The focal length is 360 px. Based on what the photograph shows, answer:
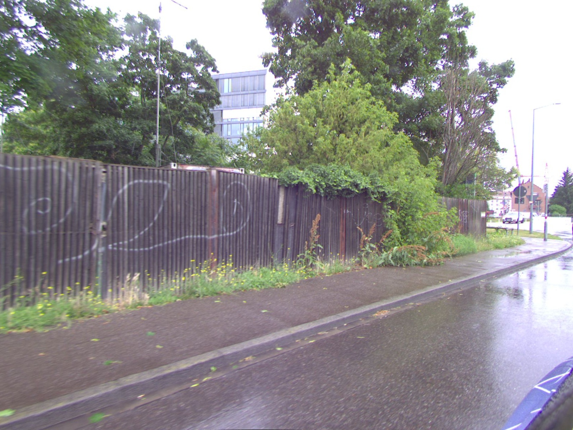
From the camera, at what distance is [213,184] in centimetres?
632

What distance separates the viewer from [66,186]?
14.7ft

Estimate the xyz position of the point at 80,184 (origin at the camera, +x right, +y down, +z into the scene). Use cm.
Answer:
(-277, -39, 457)

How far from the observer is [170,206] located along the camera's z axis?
223 inches

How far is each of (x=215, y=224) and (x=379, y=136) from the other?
296 inches

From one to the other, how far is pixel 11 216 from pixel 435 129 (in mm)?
16811

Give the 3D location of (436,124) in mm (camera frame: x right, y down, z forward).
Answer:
(6640, -3864, 16314)

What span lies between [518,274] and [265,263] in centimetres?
664

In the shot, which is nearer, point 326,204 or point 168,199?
point 168,199

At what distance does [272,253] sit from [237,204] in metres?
1.38

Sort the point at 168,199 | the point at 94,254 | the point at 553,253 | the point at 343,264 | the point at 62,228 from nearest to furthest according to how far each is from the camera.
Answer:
the point at 62,228, the point at 94,254, the point at 168,199, the point at 343,264, the point at 553,253

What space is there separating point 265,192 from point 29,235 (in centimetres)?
408

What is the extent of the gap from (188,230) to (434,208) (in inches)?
307

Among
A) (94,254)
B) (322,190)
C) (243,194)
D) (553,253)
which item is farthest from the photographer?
(553,253)

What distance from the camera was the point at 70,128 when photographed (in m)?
20.5

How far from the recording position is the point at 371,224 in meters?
10.2

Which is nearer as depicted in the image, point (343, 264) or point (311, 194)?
point (311, 194)

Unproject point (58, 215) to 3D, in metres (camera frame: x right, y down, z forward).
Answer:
(-3.00, 0.00, 4.49)

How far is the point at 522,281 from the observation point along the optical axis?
28.2 feet

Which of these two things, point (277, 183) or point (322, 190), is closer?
point (277, 183)

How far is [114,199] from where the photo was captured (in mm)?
5016

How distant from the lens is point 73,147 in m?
23.4

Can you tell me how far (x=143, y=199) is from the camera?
534 cm
